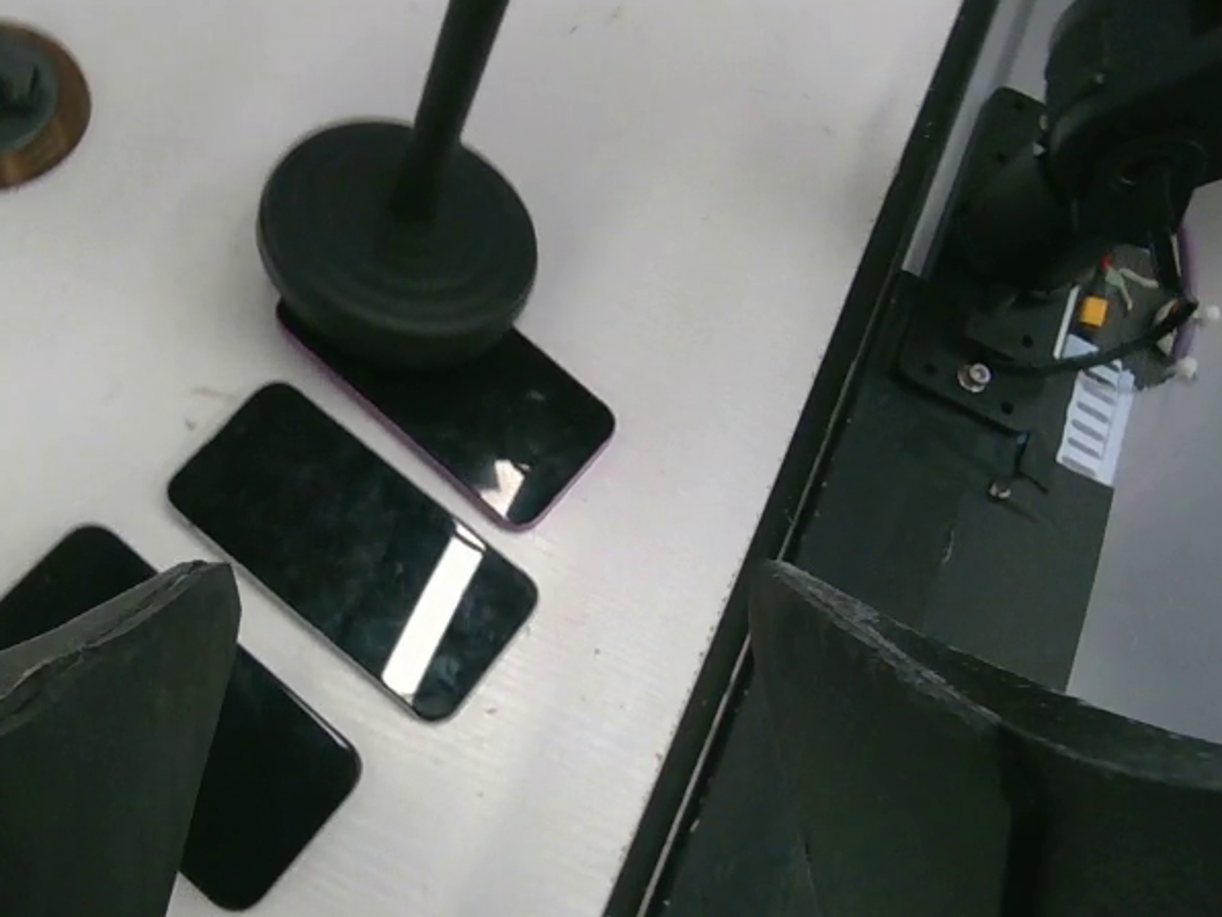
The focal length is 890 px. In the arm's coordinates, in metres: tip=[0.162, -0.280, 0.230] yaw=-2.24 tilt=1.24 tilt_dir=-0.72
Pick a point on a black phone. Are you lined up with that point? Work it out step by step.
Black phone: at (283, 764)
Where the gripper would land if lowered straight down: (425, 711)
Offset right in the image: about -0.051 m
Offset up in the image: about -0.020 m
Image right, in the arm's axes = (cos(yaw), sin(yaw)) = (cos(-2.24), sin(-2.24)) = (-0.620, -0.784)
Image up, in the arm's axes = (-sin(yaw), cos(yaw)) = (0.784, -0.620)
Move = offset right * image right + offset up * image up = -0.051 * (-0.620, -0.784) + (-0.020) * (0.784, -0.620) = (0.016, 0.052) m
Target = tip + move = (0.162, -0.280) + (0.016, 0.052) = (0.178, -0.228) m
Length of the move = sqrt(0.016^2 + 0.052^2) = 0.054 m
Lined up (within 0.02 m)? 0.054 >= 0.02, so no
